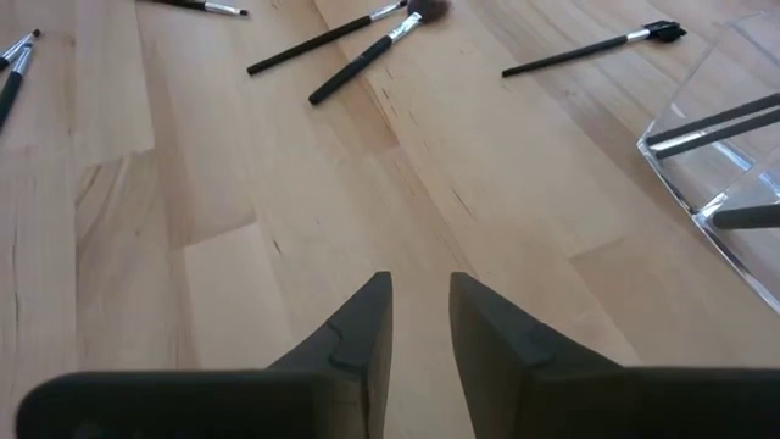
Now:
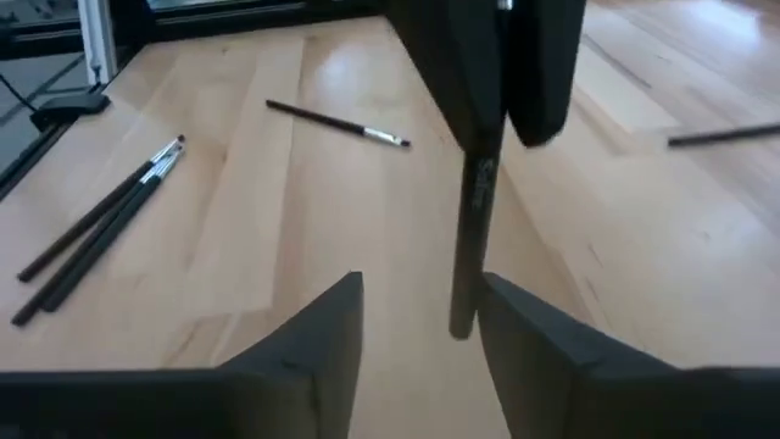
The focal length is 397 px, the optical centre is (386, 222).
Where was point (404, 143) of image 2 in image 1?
[242, 12]
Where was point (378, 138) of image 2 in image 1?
[219, 10]
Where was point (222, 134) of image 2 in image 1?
[62, 22]
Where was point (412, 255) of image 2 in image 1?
[259, 95]
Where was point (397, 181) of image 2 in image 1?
[241, 44]
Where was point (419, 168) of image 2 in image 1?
[259, 32]
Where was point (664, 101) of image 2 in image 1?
out of view
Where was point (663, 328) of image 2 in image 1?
[426, 111]
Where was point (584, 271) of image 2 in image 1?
[380, 86]
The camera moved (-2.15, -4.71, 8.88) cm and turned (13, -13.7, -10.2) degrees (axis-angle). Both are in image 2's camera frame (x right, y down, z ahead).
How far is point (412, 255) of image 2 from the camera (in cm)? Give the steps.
Match in image 1: (259, 95)
Lens distortion: small
With the camera's turn undone = (259, 95) rotated by (-13, 13.7, 10.2) degrees = (376, 182)
Disparity in y = 182 - 255 = -73 px
Pixels from centre = 182 - 222 = -40 px
Depth = (focal length * move down - pixels from centre * move ahead) / disparity = (397 * (-4.71) - (-40) * 8.88) / (-73) = (-1869.87 - (-355.2)) / (-73) = -1514.67 / (-73) = 20.7 cm
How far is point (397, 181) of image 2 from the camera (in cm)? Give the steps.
Match in image 1: (241, 44)
Lens distortion: small
With the camera's turn undone = (241, 44) rotated by (-13, 13.7, 10.2) degrees = (370, 137)
Disparity in y = 137 - 181 = -44 px
Pixels from centre = 137 - 222 = -85 px
Depth = (focal length * move down - pixels from centre * move ahead) / disparity = (397 * (-4.71) - (-85) * 8.88) / (-44) = (-1869.87 - (-754.8)) / (-44) = -1115.07 / (-44) = 25.3 cm
